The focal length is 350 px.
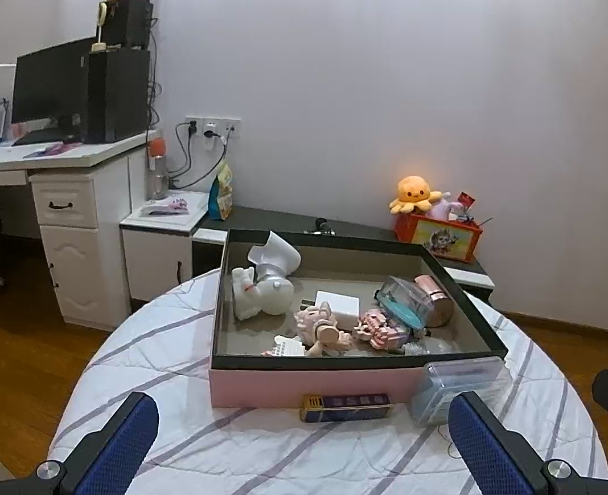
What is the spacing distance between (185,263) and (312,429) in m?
1.12

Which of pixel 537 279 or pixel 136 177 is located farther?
pixel 537 279

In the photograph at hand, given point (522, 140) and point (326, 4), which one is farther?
point (522, 140)

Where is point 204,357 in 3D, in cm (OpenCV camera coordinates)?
(-9.6, 10.4, 31.6)

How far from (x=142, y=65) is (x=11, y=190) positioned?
1.23 metres

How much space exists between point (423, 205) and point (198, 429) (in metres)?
1.24

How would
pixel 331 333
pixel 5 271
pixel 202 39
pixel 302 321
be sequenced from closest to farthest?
1. pixel 331 333
2. pixel 302 321
3. pixel 202 39
4. pixel 5 271

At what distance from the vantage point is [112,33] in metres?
0.99

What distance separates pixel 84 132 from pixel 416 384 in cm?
136.4

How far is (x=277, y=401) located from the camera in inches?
10.70

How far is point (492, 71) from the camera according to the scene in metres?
1.24

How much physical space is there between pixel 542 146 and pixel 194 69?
5.247 feet

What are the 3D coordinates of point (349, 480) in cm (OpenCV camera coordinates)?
(3.5, 17.2, 21.8)

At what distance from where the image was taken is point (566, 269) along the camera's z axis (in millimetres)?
1581

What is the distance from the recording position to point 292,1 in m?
1.19

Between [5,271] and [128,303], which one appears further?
[5,271]

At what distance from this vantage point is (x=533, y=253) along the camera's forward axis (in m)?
1.57

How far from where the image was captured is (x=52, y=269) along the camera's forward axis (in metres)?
1.14

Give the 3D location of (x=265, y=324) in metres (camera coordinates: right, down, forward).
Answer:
(-0.041, 0.082, 0.369)

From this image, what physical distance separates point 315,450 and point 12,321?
5.422ft

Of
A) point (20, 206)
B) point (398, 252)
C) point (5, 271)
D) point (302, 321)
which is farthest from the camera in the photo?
point (20, 206)

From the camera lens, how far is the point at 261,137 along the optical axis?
1.44 m

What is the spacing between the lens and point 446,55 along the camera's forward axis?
48.65 inches
